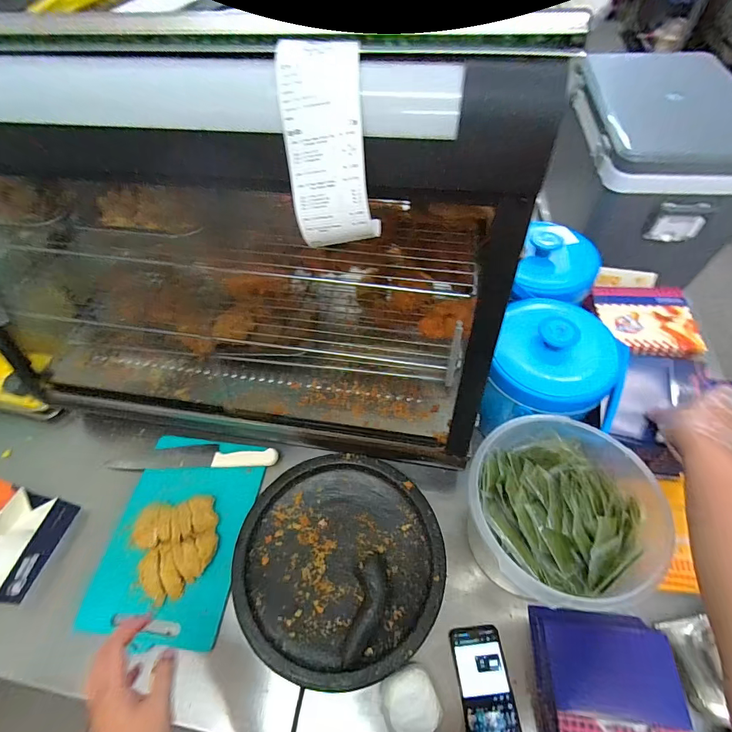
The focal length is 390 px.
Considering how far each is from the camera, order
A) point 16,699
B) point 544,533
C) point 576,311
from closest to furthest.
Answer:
point 544,533, point 576,311, point 16,699

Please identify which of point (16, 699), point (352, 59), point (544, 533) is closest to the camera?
point (352, 59)

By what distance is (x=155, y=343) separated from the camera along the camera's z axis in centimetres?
83.6

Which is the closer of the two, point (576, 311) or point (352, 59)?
point (352, 59)

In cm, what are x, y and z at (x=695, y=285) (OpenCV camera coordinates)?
(171.7, -41.8, 204.2)

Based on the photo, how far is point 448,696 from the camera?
1.992 feet

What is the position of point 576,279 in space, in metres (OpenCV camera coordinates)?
(0.408, -0.167, 0.760)

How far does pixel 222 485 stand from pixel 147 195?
539mm

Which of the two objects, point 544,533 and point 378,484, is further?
point 378,484

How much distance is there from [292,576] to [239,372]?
1.290 feet

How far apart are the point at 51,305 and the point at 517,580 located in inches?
38.14

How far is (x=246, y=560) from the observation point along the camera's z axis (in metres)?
0.669

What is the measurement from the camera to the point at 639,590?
0.466m

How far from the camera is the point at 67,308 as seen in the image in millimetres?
819

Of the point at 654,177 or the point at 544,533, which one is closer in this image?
the point at 544,533

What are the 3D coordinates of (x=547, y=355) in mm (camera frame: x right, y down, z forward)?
(291, -17, 629)

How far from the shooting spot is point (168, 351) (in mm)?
824

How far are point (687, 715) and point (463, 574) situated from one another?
32.8cm

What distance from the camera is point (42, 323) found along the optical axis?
79.3 cm

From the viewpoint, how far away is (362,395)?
2.487 feet

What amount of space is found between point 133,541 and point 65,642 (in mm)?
752

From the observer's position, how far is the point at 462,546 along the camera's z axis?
2.379 ft

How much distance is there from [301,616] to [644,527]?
0.522 m
